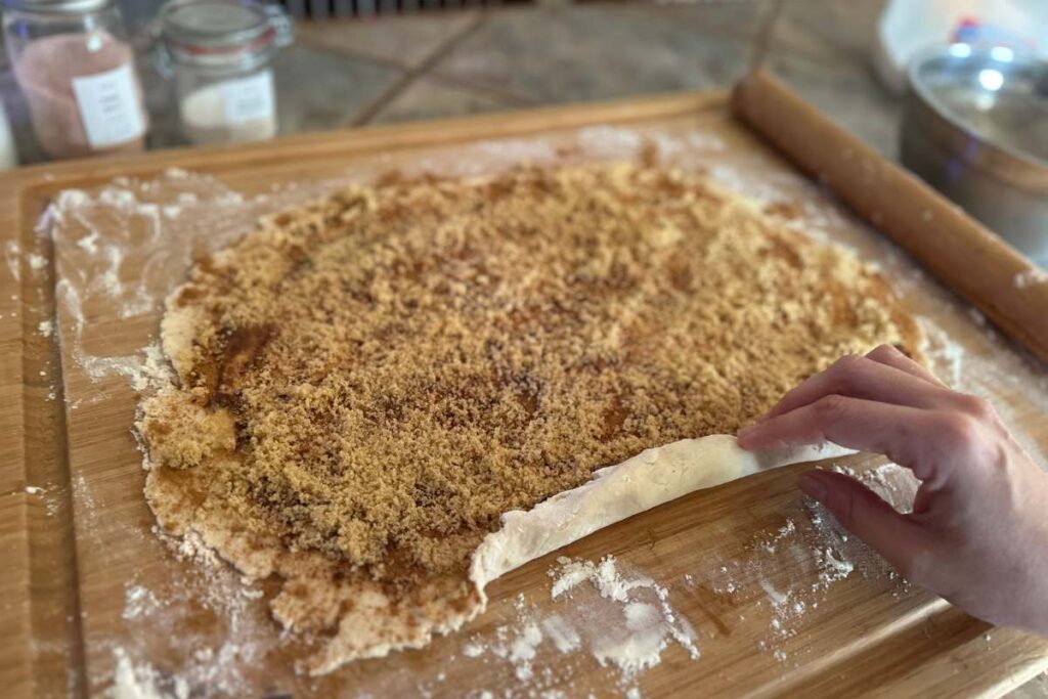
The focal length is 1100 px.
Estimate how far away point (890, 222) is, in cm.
73.6
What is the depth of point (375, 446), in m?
0.561
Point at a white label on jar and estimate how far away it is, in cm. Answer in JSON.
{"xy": [110, 106], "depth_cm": 71.3}
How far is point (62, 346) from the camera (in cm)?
58.7
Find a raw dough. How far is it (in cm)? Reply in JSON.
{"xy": [479, 380], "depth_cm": 60.1}
